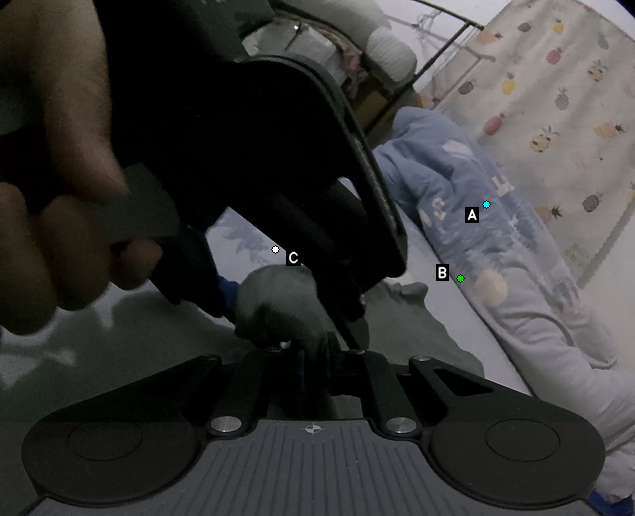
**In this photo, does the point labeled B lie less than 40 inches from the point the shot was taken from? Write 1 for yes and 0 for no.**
1

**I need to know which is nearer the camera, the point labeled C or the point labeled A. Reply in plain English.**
It's the point labeled C.

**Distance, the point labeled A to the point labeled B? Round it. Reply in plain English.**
approx 8 inches

